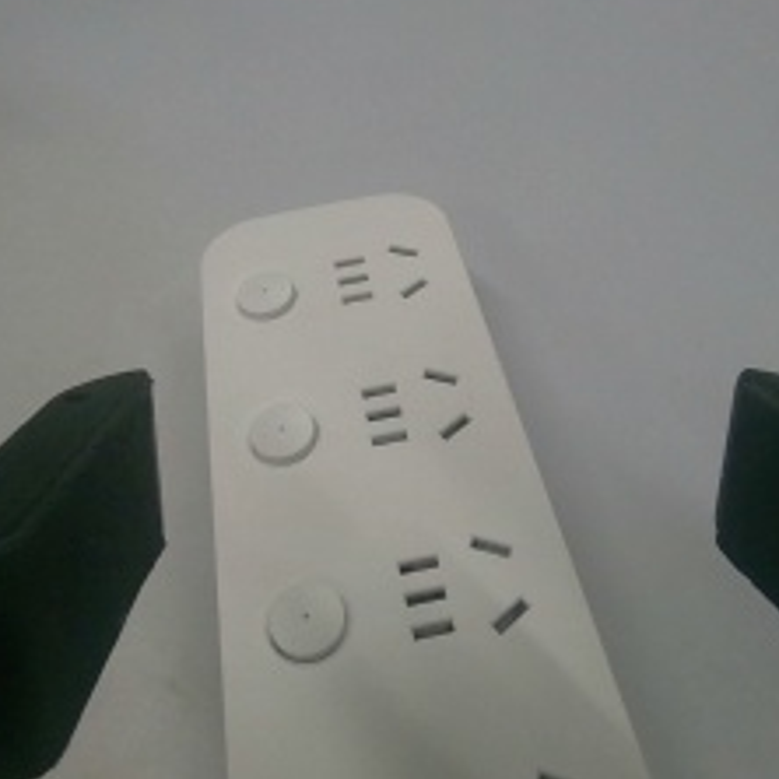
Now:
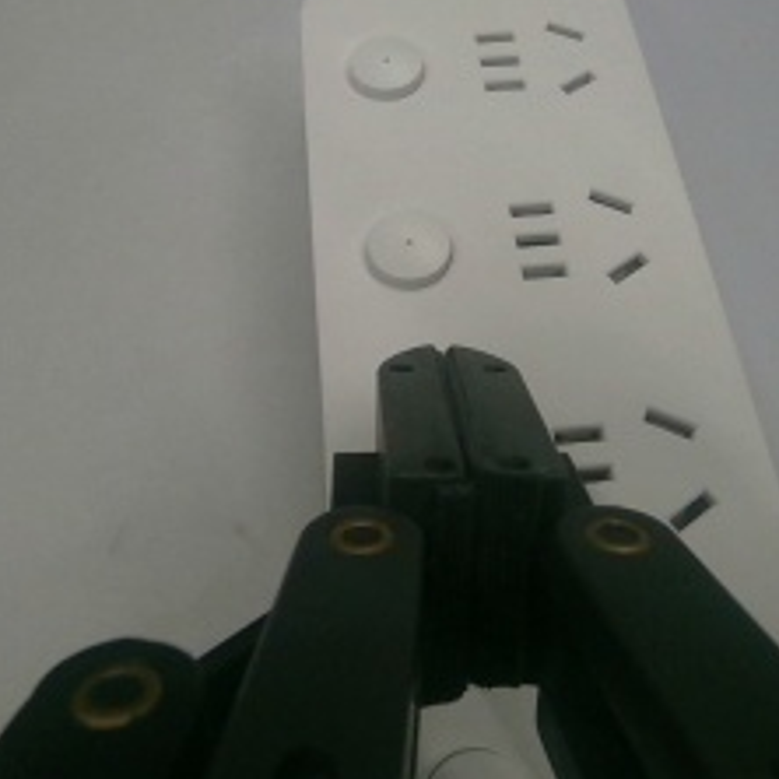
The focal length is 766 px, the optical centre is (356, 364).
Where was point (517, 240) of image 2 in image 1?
[367, 416]
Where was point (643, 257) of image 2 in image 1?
[468, 418]
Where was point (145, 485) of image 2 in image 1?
hidden
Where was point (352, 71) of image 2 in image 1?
[240, 302]
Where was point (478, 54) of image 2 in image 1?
[337, 276]
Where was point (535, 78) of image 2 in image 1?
[380, 289]
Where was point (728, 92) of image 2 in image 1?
[564, 273]
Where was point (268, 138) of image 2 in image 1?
[193, 355]
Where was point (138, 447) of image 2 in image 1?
hidden
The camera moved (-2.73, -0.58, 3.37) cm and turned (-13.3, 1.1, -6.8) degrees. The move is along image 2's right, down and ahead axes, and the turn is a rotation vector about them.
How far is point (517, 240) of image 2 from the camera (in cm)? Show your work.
Same point in image 1: (367, 416)
Lens distortion: small
Without the rotation = (367, 416) rotated by (13.3, -1.1, 6.8) degrees = (357, 237)
Disparity in x = 357 − 517 = -160 px
Pixels from centre = 357 − 356 = 1 px
Depth = (focal length × move right − pixels from centre × move ahead) ÷ disparity = (766 × (-2.73) − 1 × 3.37) ÷ (-160) = (-2091.18 − 3.37) ÷ (-160) = -2094.55 ÷ (-160) = 13.1 cm
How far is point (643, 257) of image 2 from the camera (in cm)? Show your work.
Same point in image 1: (468, 418)
Lens distortion: small
Without the rotation = (468, 418) rotated by (13.3, -1.1, 6.8) degrees = (457, 252)
Disparity in x = 457 − 643 = -186 px
Pixels from centre = 457 − 356 = 101 px
Depth = (focal length × move right − pixels from centre × move ahead) ÷ disparity = (766 × (-2.73) − 101 × 3.37) ÷ (-186) = (-2091.18 − 340.37) ÷ (-186) = -2431.55 ÷ (-186) = 13.1 cm
